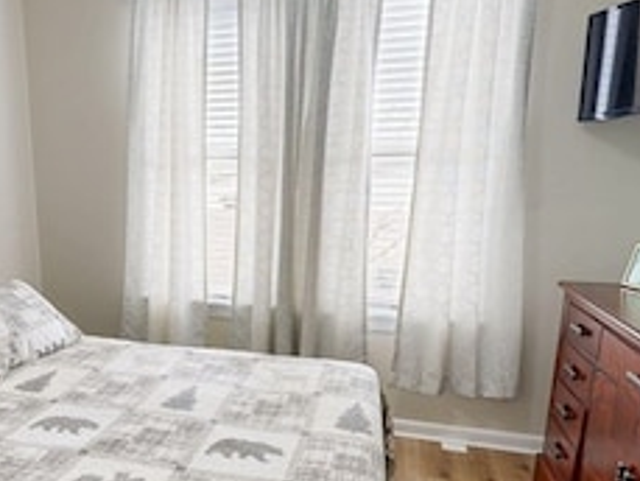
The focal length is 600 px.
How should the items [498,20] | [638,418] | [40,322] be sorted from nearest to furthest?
[638,418] → [40,322] → [498,20]

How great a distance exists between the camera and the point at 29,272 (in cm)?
320

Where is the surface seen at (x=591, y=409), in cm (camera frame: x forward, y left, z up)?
(229, -88, -60)

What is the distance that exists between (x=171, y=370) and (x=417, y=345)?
1.30 meters

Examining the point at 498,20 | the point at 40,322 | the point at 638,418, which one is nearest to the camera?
the point at 638,418

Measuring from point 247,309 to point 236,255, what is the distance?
284 mm

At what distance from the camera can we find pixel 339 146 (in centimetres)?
294

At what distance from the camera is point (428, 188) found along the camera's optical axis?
2.93 meters

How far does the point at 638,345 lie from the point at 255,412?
112 cm

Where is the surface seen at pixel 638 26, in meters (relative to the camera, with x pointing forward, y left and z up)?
(2.59, -1.09, 0.75)

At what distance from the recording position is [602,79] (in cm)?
274

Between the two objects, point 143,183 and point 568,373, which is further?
point 143,183

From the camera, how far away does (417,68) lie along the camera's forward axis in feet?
9.65

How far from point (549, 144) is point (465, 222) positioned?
0.47 meters

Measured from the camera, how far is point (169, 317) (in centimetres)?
312

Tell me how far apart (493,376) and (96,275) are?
2.13 meters

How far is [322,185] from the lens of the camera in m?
2.97

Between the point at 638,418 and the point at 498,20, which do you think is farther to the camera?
the point at 498,20

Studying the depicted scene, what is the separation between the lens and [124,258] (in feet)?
10.5

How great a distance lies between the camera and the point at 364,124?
9.58 ft

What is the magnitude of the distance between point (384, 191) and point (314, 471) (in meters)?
1.72

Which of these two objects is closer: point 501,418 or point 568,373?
point 568,373

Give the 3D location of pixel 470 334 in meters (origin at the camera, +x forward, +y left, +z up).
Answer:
(2.97, -0.64, -0.45)
